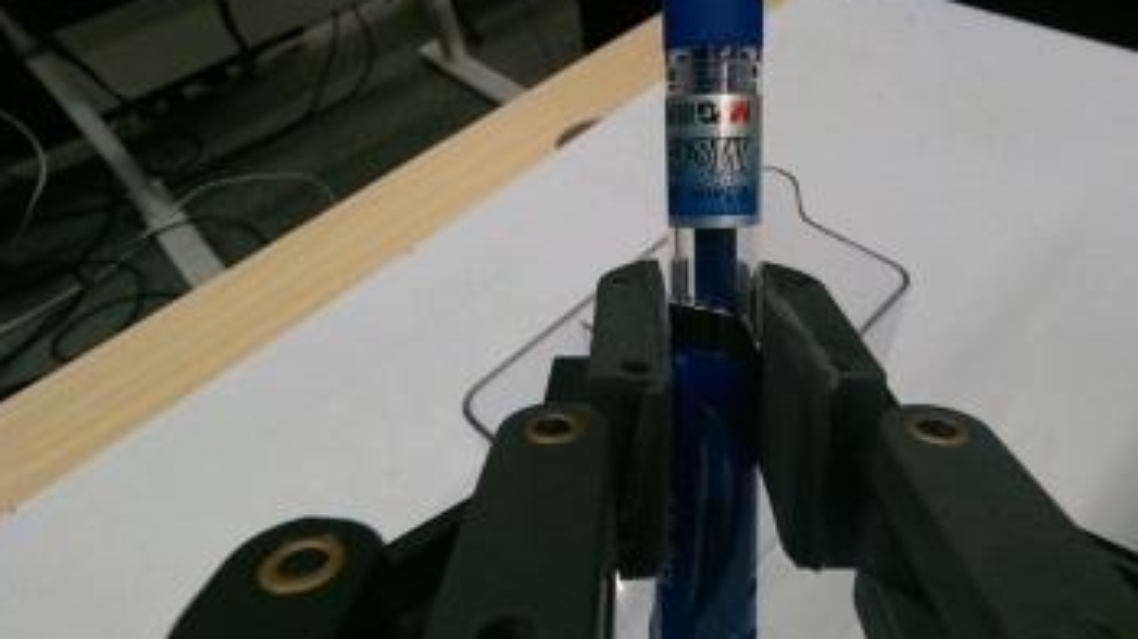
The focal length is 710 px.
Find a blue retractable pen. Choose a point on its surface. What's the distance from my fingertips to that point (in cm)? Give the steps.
Where the fingertips would meet: at (719, 328), depth ~ 11.2 cm
Blue retractable pen: at (705, 585), depth ~ 9.8 cm
Forward = object depth - fingertip depth = 9.8 - 11.2 = -1.4 cm
Right of the fingertips ~ -0.3 cm
Down from the fingertips ~ 3.5 cm
Distance = sqrt(forward**2 + right**2 + down**2) = sqrt((-1.4)**2 + (-0.3)**2 + 3.5**2) = 3.8 cm
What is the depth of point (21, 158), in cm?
143.9
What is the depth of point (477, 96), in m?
1.631
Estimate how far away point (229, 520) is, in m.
0.280
